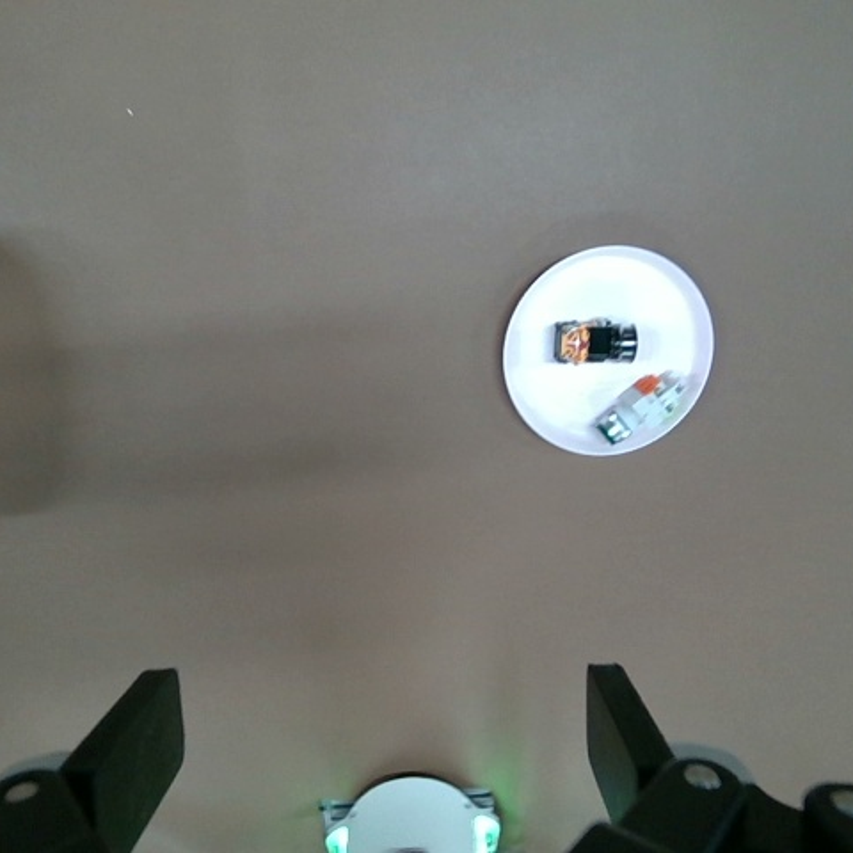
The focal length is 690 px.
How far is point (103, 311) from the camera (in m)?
0.59
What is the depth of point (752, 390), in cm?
62.9
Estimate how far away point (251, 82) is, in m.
0.55
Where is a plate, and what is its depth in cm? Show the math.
Position in the image: (621, 283)
Edges: (531, 428), (685, 273)
Apparent size = √((685 − 531)² + (428 − 273)²) = 218 px
Physical size ≈ 18.8 cm
Distance from the camera = focal length × physical size ÷ apparent size = 690 × 18.8 ÷ 218 = 59.5 cm
